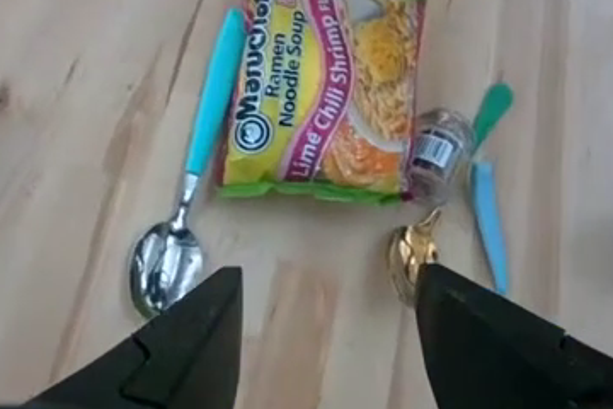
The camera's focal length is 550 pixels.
Keeping the blue-handled spoon at (166, 261) still, would the gripper need to go left to be in line with it? Write 1 for yes and 0 for no.
Answer:
1
When the packet at (320, 115) is moved to the blue-handled spoon at (166, 261), does it go right or left in the photo?
Answer:
Left
To get to the blue-handled spoon at (166, 261), what vertical direction in the photo does the packet at (320, 115) need to move in?
Answer:
Down
